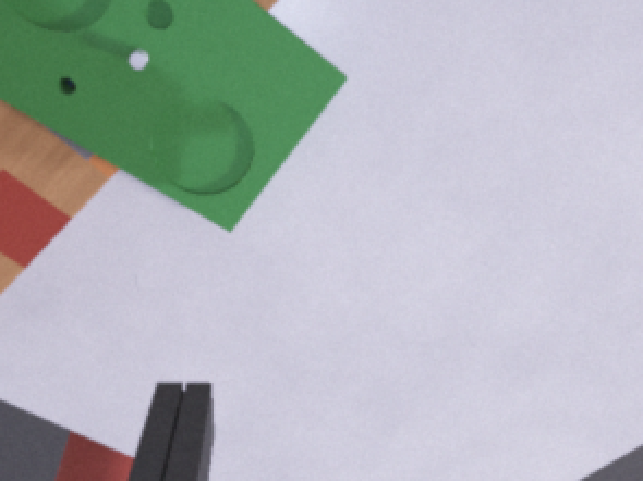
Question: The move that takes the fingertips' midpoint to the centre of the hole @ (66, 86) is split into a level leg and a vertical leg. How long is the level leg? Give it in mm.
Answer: 60 mm

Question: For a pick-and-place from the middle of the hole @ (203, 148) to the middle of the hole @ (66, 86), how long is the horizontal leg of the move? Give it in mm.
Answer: 53 mm

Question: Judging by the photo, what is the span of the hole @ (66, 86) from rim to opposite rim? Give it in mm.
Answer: 6 mm

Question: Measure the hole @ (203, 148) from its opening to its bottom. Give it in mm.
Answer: 3 mm

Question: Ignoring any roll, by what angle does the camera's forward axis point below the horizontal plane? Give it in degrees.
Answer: 58 deg

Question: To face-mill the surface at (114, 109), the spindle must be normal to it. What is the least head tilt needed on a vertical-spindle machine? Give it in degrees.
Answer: 0 deg

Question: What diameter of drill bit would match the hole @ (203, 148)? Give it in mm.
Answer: 40 mm

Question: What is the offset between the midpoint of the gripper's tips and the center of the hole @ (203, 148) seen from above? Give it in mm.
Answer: 13 mm

